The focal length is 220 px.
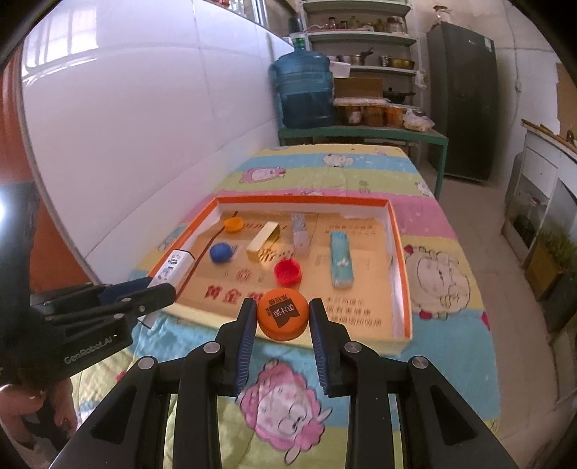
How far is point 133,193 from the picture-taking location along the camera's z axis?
0.312 meters

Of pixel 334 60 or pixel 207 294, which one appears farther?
pixel 334 60

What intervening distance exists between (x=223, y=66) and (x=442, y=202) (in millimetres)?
1552

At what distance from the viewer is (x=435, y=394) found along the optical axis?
0.048m

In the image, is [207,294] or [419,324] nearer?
[419,324]

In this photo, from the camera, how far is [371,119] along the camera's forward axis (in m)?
0.864

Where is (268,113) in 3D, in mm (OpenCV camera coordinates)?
(-64, -569, 830)

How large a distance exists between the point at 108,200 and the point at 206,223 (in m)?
0.179

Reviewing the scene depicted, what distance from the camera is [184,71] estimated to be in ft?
1.151

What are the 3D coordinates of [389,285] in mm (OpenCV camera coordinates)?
(119, 43, 228)

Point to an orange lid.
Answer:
(283,315)

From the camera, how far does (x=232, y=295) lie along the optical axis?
0.250 meters

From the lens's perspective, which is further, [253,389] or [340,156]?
[340,156]

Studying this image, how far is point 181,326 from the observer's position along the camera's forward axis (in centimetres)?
22.2

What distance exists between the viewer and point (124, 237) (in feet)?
0.987

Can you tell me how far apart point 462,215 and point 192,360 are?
1667 millimetres

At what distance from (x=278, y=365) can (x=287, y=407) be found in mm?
42

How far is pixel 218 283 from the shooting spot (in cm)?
26.7
